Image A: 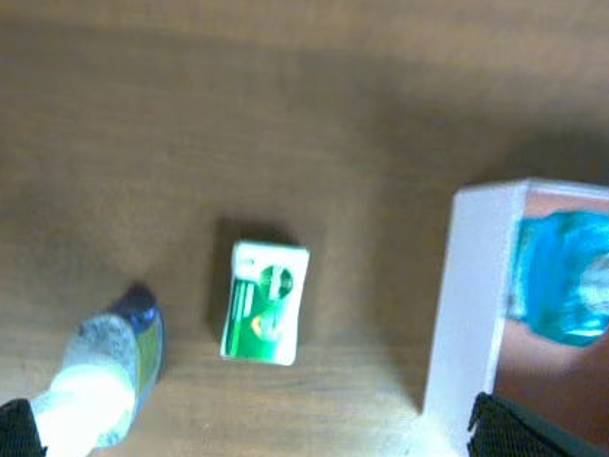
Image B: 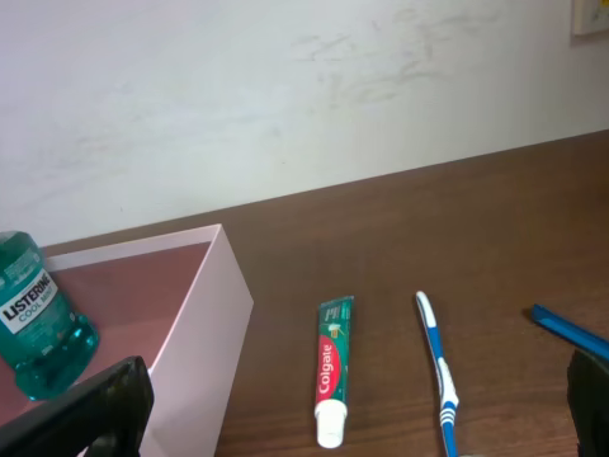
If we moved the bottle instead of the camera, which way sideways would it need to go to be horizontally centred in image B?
right
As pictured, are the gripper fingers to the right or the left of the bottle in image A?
left
